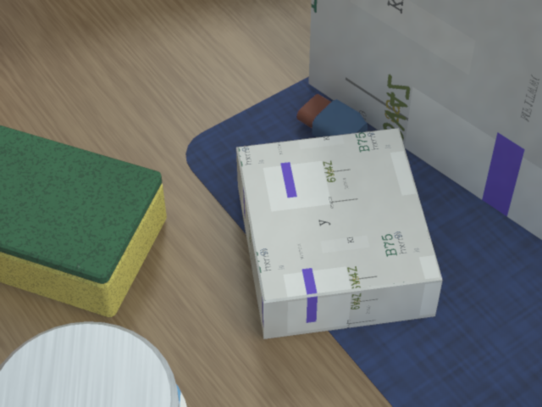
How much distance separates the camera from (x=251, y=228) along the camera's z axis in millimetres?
460

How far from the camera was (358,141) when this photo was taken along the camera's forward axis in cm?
48.7

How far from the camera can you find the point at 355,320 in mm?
459

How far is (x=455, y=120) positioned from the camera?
18.95 inches

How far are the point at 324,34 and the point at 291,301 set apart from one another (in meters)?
0.132

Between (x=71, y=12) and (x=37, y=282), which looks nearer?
(x=37, y=282)

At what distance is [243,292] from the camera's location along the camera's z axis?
475 millimetres

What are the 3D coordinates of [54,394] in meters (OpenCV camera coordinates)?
(-0.062, 0.055, 0.333)

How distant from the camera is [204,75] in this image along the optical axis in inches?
21.61

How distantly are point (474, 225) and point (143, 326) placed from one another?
146mm

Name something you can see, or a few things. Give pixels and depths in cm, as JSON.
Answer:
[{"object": "box", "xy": [335, 233], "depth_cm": 45.8}]

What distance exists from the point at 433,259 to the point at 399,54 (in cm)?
9.0

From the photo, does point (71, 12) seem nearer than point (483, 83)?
No

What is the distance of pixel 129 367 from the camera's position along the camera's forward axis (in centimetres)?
33.8

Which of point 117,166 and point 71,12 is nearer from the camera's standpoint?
point 117,166

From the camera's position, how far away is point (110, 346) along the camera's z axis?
34.3cm

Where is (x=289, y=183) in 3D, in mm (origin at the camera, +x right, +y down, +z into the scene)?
(7, -8, 473)

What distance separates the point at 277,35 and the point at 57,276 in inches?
7.04
